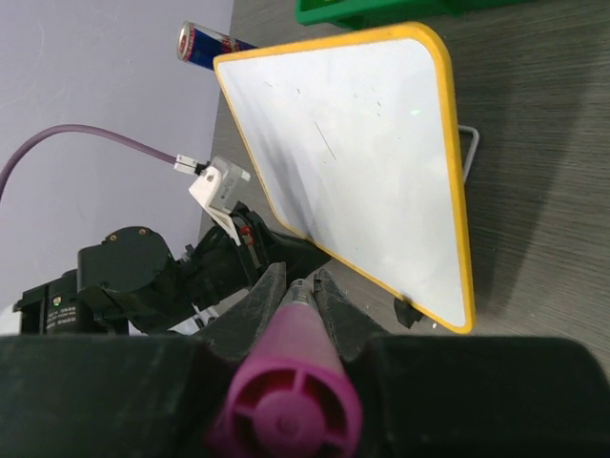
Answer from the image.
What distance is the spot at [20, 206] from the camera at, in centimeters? 66.4cm
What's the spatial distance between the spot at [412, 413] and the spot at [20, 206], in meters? 0.824m
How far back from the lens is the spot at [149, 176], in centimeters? 76.8cm
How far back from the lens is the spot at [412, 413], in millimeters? 30mm
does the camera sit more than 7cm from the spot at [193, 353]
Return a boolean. false
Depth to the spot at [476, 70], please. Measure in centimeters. 30.1cm
